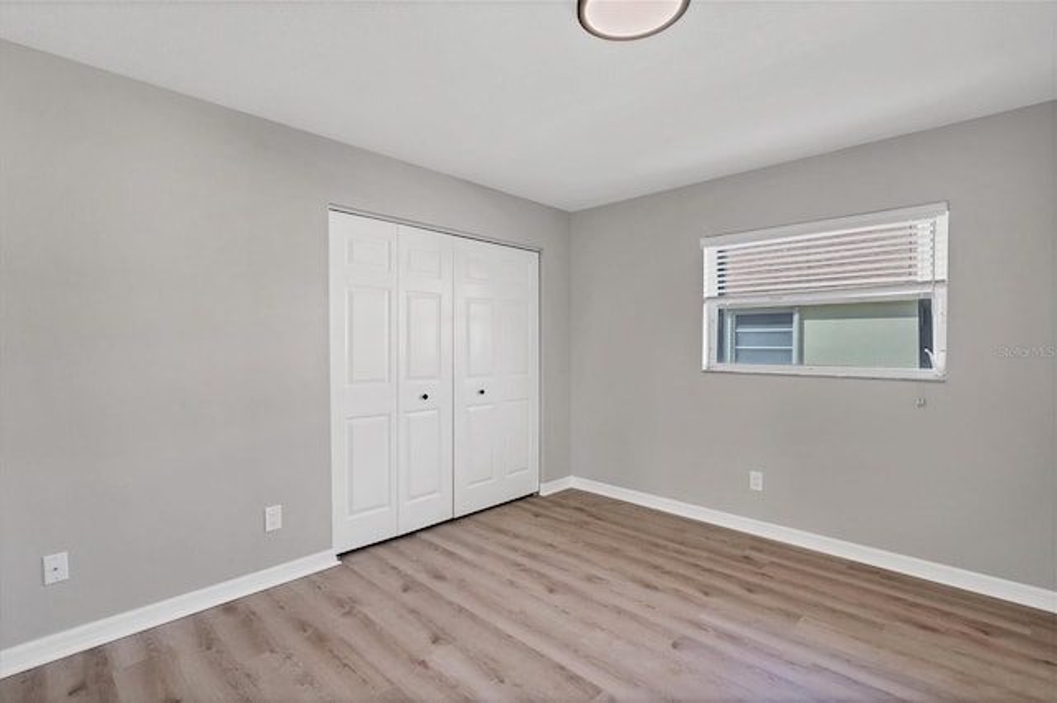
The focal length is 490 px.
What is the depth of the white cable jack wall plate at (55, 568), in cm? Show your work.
Endpoints: (55, 553), (55, 583)
Actual span ≈ 12.8 cm
Span in pixels = 583 − 553 = 30 px
Distance from the camera = focal length × actual span / span in pixels = 490 × 12.8 / 30 = 209.1 cm
